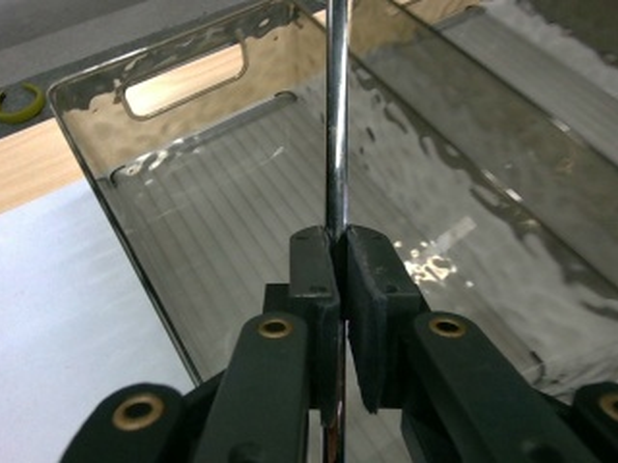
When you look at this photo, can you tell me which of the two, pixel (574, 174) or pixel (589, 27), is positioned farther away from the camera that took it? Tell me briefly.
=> Pixel (589, 27) sits farther back.
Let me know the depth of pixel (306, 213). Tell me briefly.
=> The camera is 0.268 m from pixel (306, 213).
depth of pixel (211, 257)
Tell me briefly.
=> Depth: 0.251 m.
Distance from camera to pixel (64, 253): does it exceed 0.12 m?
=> yes
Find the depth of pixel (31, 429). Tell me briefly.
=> It's roughly 0.205 m from the lens.
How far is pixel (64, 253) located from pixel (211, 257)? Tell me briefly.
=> Estimated: 0.093 m.
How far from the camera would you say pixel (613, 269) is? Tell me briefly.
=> It's roughly 0.220 m from the lens.
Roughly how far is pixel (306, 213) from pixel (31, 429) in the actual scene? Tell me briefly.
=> Just about 0.187 m.
